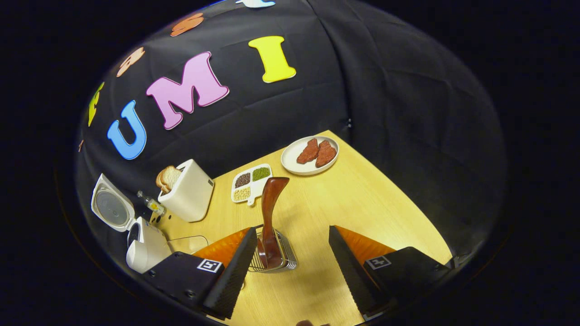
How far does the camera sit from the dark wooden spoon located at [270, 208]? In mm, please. 195 mm
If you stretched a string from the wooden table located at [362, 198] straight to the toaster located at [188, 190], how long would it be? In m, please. 0.495 m
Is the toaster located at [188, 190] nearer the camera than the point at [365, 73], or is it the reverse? the toaster located at [188, 190]
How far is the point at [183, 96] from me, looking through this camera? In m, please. 0.425 m
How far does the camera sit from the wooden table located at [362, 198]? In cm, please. 28.3 cm
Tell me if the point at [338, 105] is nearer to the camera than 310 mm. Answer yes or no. no
